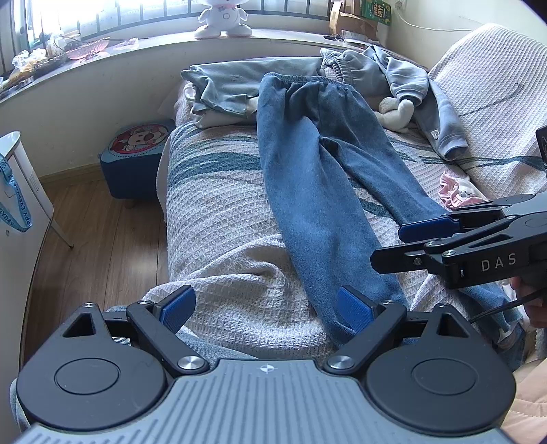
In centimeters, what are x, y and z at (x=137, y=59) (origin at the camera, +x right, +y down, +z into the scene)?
(-42.7, -56.2, 63.9)

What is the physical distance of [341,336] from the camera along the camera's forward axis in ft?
0.614

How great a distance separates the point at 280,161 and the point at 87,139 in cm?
90.6

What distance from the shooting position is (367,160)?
0.377 metres

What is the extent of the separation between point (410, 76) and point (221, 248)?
63.0cm

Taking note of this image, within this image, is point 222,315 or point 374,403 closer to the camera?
point 374,403

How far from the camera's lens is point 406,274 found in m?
0.262

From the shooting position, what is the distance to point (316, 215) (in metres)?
0.274

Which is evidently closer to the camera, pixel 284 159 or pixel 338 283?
pixel 338 283

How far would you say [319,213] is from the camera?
27.5cm

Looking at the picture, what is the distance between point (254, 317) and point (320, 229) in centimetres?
11.0

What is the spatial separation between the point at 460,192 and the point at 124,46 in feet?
3.933

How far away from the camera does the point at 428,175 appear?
1.345 ft

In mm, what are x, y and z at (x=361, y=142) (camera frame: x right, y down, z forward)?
(175, -156, 426)

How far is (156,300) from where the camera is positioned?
26.3 cm

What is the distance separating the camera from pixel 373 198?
336 millimetres

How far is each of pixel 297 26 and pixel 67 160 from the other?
50.94 inches

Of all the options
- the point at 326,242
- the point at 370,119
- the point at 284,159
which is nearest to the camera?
the point at 326,242

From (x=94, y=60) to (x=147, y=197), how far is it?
1.797ft

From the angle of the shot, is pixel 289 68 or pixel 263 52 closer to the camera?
pixel 289 68

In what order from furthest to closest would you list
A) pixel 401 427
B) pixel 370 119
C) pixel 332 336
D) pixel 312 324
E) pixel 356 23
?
pixel 356 23, pixel 370 119, pixel 312 324, pixel 332 336, pixel 401 427

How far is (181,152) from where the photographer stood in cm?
39.9

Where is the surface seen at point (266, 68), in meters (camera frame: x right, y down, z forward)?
(0.002, -0.344, 0.477)
